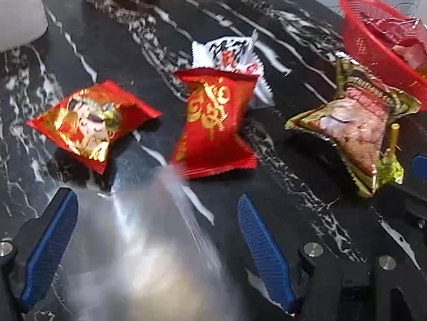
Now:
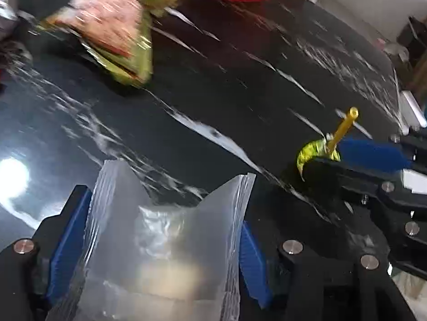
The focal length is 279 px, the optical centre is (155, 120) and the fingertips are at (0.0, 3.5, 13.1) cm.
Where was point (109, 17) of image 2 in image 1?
[367, 139]
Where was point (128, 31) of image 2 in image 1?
[375, 153]
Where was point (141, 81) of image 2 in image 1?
[371, 195]
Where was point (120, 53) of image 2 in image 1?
[367, 172]
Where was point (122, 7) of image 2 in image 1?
[376, 130]
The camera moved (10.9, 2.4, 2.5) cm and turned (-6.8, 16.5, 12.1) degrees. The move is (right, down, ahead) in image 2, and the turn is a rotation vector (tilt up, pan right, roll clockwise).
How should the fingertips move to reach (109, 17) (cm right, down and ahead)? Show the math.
In image 1: (367, 139)
Lens distortion: too large to triangulate
Depth ≈ 14.4 cm
Right of the camera ≈ -2.5 cm
Down from the camera ≈ -5.6 cm
Offset = (right, down, depth) - fingertips = (-2.5, -5.6, 14.4) - (0.0, 3.5, 13.1) = (-2.5, -9.1, 1.3) cm
Is that point where the fingertips would close? no
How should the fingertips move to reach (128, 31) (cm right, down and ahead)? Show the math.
In image 1: (375, 153)
Lens distortion: too large to triangulate
Depth ≈ 14.6 cm
Right of the camera ≈ -1.5 cm
Down from the camera ≈ -4.9 cm
Offset = (right, down, depth) - fingertips = (-1.5, -4.9, 14.6) - (0.0, 3.5, 13.1) = (-1.5, -8.4, 1.5) cm
Is that point where the fingertips would close? no
